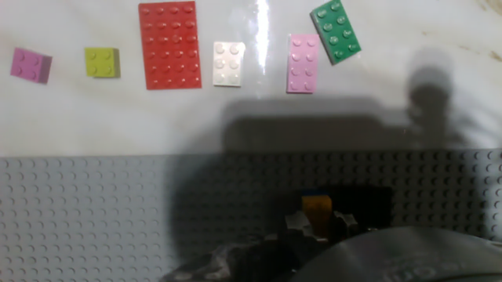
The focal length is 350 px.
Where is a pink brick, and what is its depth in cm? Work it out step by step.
Location: (303, 42)
Endpoints: (300, 92), (305, 35)
Size in pixels = √((305 - 300)² + (92 - 35)²) = 57 px
Actual size ≈ 3.2 cm
Distance = focal length × actual size / size in pixels = 350 × 3.2 / 57 = 19.6 cm
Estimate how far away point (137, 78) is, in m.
0.209
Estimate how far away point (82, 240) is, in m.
0.226
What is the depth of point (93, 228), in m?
0.224
